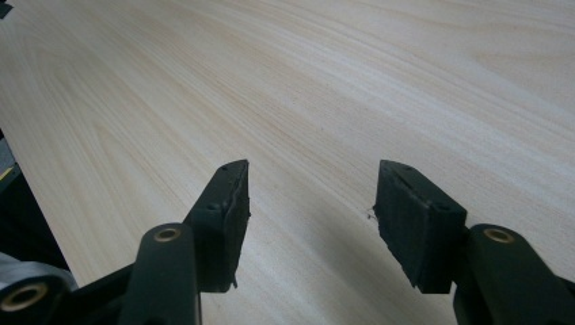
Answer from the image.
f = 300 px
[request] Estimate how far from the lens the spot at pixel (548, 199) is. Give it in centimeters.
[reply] ~12.1 centimeters
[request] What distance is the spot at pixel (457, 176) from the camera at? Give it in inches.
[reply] ~5.3 inches
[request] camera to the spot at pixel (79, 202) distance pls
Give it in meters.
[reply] ~0.201 meters
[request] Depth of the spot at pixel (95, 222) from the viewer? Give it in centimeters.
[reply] ~18.9 centimeters
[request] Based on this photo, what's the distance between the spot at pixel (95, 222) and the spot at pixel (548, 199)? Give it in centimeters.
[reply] ~24.3 centimeters
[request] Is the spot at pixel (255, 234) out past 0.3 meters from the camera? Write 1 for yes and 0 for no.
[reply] 0
